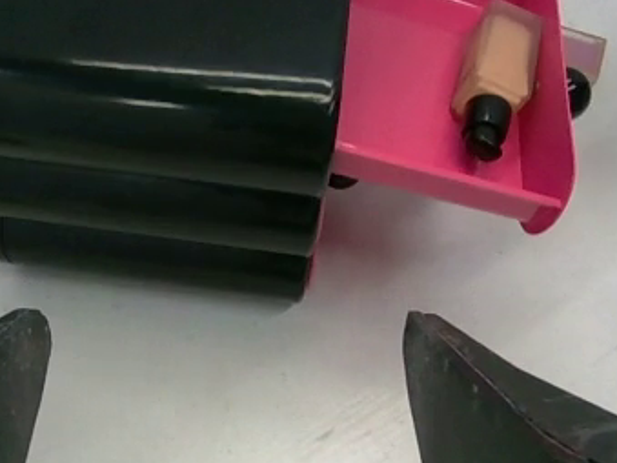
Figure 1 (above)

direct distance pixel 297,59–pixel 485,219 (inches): 9.3
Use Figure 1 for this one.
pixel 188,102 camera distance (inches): 12.3
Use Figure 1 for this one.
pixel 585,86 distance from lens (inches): 16.0
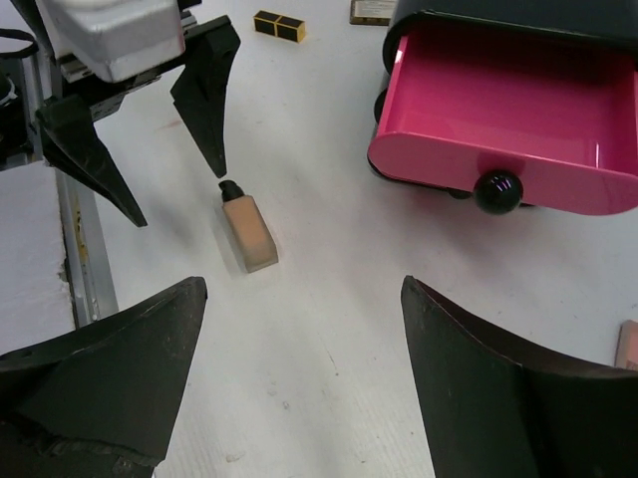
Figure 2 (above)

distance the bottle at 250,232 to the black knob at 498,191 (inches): 8.3
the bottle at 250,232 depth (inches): 14.2
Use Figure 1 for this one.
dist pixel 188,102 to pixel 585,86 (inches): 8.9
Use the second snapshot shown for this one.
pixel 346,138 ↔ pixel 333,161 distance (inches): 1.5
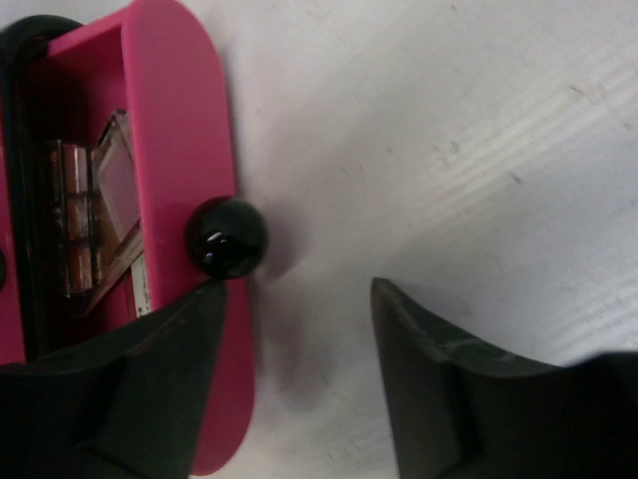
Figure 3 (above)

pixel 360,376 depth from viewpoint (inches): 6.3
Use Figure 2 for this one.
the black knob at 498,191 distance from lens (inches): 9.5
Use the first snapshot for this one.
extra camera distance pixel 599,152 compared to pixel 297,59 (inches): 9.0
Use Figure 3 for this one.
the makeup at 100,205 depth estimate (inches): 6.6
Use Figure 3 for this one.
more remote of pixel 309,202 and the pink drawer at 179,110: pixel 309,202
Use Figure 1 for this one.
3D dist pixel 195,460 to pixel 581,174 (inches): 13.4
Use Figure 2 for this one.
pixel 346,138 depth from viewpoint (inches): 18.3
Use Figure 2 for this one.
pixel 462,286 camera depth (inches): 14.4
